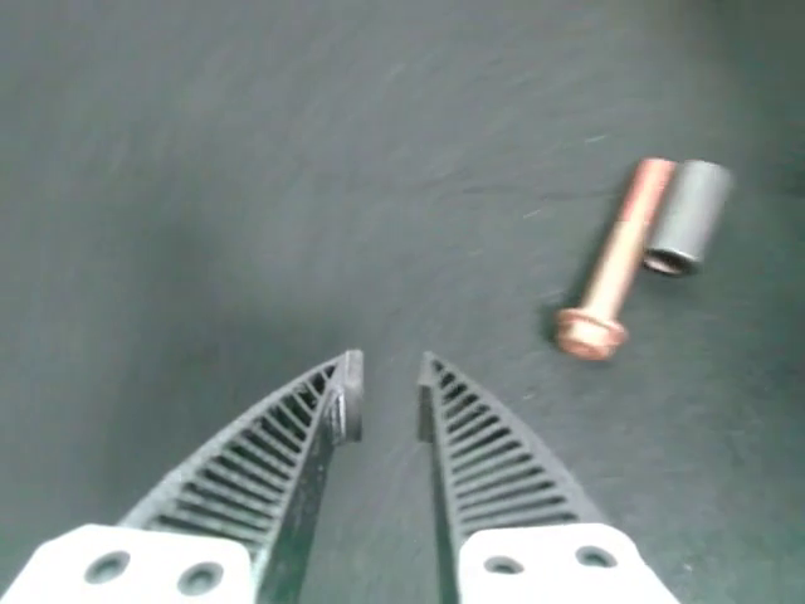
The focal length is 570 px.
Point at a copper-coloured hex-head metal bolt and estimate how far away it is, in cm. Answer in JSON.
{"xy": [591, 334], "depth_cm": 16.8}
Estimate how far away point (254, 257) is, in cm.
22.0
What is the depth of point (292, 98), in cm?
24.3
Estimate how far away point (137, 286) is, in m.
0.23
